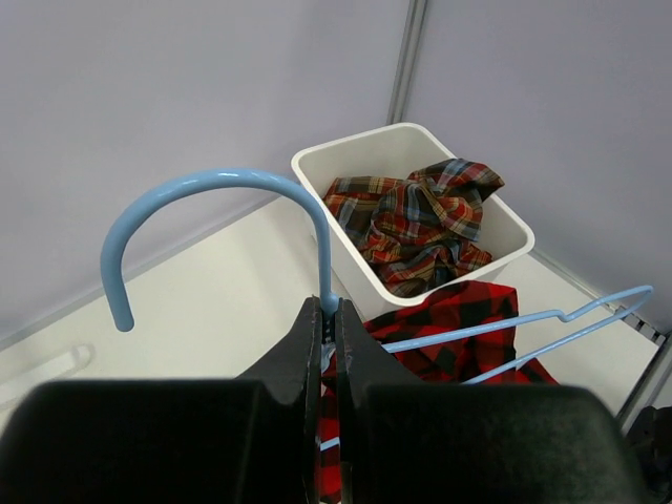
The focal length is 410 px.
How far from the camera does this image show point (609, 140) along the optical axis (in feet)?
2.244

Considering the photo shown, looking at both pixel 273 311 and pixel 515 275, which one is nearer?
pixel 273 311

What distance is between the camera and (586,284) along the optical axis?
807 mm

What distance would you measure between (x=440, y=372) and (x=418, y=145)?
446 mm

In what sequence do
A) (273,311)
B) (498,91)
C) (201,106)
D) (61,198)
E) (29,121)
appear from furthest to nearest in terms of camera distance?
(498,91), (273,311), (201,106), (61,198), (29,121)

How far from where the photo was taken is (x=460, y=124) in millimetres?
894

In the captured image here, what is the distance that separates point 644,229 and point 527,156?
242mm

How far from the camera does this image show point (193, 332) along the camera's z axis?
672 millimetres

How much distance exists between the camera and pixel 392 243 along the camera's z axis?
2.268 ft

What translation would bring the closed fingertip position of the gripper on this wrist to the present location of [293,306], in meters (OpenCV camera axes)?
(-0.075, 0.068, 0.567)

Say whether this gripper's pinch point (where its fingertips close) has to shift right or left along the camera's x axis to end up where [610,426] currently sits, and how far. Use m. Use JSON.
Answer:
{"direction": "right", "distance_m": 0.024}

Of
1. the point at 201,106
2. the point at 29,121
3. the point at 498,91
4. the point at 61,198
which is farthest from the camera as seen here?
the point at 498,91

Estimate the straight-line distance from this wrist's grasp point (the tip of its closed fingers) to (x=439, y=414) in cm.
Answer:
11.7

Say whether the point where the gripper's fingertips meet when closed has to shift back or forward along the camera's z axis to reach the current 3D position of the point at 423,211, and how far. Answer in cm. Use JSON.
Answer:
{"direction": "forward", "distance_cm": 49.2}

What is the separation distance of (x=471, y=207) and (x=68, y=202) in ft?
1.950

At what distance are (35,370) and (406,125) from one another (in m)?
0.737

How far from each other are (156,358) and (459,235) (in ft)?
1.702

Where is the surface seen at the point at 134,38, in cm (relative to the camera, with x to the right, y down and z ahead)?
(-25.3, -27.1, 50.4)

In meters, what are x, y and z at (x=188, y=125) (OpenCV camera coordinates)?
(-0.232, -0.203, 0.634)

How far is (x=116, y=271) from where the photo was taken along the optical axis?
0.112 m

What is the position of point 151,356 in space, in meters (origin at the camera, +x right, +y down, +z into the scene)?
(-0.293, 0.159, 0.642)

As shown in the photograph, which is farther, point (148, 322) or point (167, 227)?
point (167, 227)

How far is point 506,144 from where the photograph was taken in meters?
0.833

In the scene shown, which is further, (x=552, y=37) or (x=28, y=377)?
(x=552, y=37)

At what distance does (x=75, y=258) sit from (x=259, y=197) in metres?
0.354

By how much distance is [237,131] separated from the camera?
0.710m

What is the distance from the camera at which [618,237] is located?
755 millimetres
